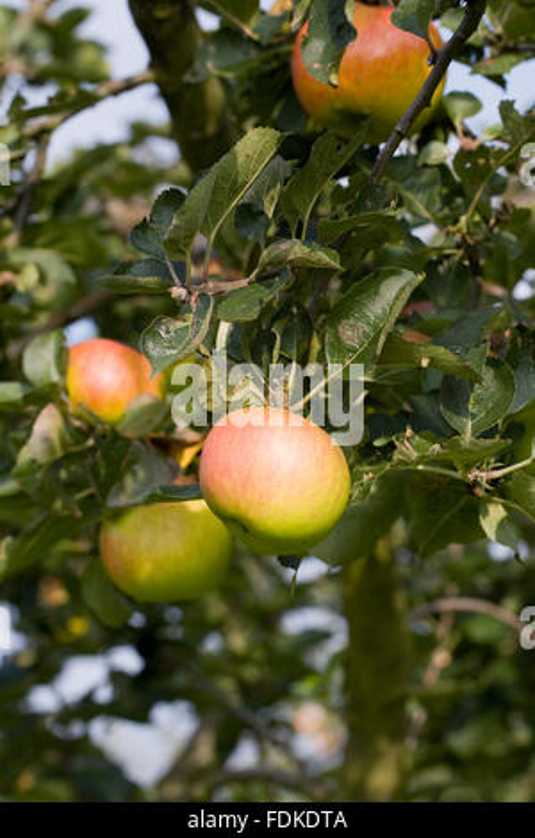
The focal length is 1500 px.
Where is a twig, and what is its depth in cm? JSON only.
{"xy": [90, 102], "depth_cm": 115.9}
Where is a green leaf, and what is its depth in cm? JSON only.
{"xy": [222, 189], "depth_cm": 78.3}
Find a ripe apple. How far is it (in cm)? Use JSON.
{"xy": [273, 480], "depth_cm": 78.1}
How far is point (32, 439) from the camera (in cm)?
95.5
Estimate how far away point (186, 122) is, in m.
1.141
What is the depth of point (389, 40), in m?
0.939
